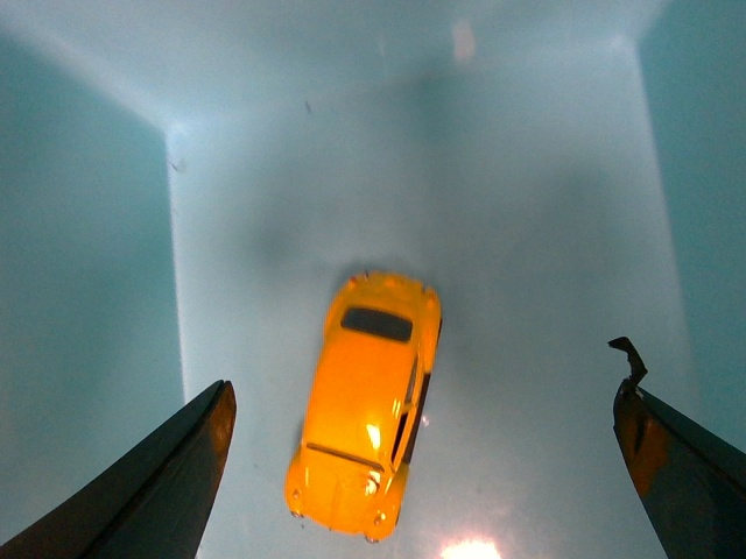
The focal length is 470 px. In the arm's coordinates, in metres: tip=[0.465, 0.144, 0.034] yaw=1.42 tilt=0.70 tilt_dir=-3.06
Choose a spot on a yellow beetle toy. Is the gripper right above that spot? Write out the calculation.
Yellow beetle toy: at (364, 408)
Going straight down, the gripper lands at: (427, 375)
Gap right in the picture: about -0.021 m
Gap up in the picture: about -0.011 m
Picture right, in the arm's axes = (cos(yaw), sin(yaw)) = (cos(1.42), sin(1.42)) = (0.150, 0.989)
Picture up, in the arm's axes = (-sin(yaw), cos(yaw)) = (-0.989, 0.150)
Move = gap right * picture right + gap up * picture up = -0.021 * (0.150, 0.989) + (-0.011) * (-0.989, 0.150) = (0.008, -0.022) m
Target = tip + move = (0.465, 0.144) + (0.008, -0.022) = (0.473, 0.122) m
Length of the move = sqrt(0.008^2 + (-0.022)^2) = 0.023 m
Lined up (within 0.02 m)? 0.023 >= 0.02, so no
